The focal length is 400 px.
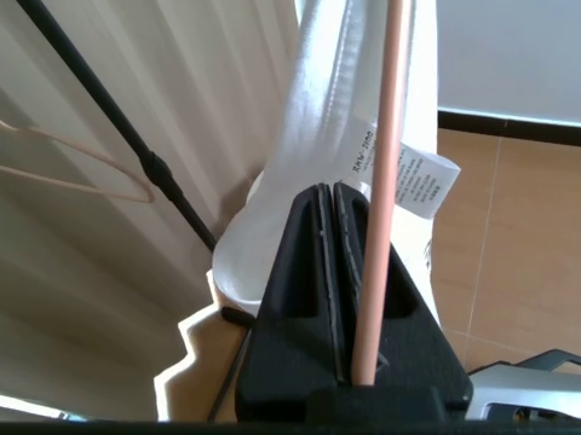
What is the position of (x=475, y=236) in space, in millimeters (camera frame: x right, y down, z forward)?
(637, 65, 1338)

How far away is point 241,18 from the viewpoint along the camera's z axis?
3.993 feet

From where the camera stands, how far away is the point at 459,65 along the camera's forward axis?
57.43 inches

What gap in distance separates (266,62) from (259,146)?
12.04 inches

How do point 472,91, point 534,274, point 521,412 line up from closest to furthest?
point 521,412 → point 534,274 → point 472,91

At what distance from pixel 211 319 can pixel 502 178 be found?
1.19m

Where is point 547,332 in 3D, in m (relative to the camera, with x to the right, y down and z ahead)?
(0.735, 0.331, 1.097)

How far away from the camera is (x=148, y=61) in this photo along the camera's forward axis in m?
0.94

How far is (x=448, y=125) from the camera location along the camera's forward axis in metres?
1.66

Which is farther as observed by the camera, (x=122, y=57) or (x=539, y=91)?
(x=539, y=91)

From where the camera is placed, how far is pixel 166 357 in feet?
4.17

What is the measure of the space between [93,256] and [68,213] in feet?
0.45

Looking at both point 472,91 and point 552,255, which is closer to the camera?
point 552,255

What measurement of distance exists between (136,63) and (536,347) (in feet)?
4.21

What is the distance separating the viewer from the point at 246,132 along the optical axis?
4.593 ft

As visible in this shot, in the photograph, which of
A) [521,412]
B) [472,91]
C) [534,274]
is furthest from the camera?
[472,91]

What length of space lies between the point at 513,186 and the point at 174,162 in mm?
1181

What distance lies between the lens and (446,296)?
48.88 inches

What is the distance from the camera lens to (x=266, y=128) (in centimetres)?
152.0

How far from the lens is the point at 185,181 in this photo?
1.16 metres

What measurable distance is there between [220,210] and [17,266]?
67.9 centimetres

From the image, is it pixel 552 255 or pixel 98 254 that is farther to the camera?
pixel 552 255

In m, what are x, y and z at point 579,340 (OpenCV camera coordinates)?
(0.803, 0.342, 1.064)
